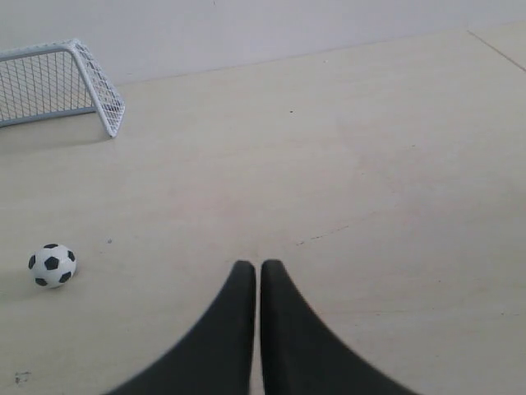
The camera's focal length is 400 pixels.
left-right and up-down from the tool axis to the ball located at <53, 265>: Left: 6.4 inches, then down: 4.1 inches.
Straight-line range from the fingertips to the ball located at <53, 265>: 10.4 inches.
